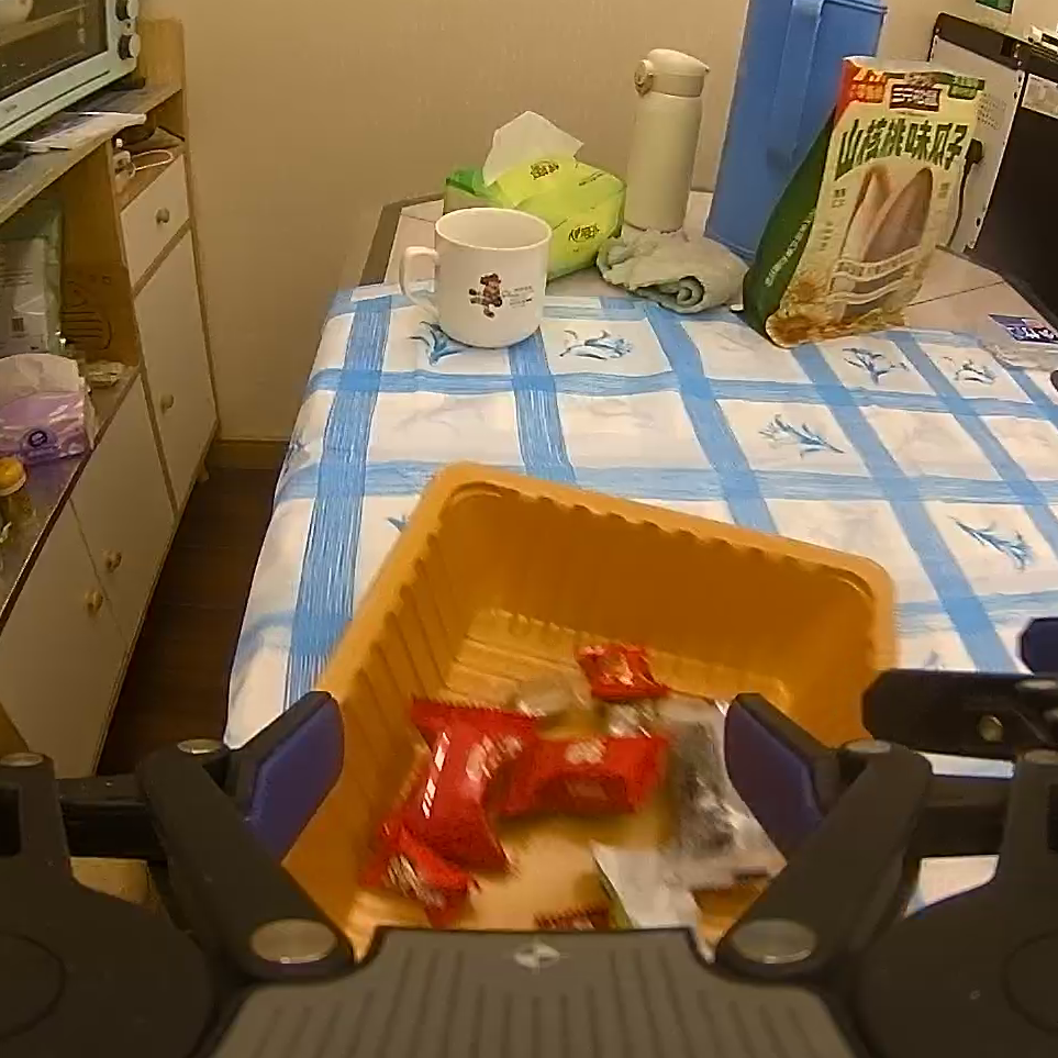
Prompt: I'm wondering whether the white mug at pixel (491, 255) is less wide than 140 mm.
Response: Yes

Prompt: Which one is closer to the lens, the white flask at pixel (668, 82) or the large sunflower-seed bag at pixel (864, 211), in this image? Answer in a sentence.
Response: That's the large sunflower-seed bag.

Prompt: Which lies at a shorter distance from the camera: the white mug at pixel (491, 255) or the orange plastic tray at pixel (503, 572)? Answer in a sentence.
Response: The orange plastic tray is closer.

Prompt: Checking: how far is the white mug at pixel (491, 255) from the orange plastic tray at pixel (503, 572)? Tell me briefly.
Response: About 247 mm.

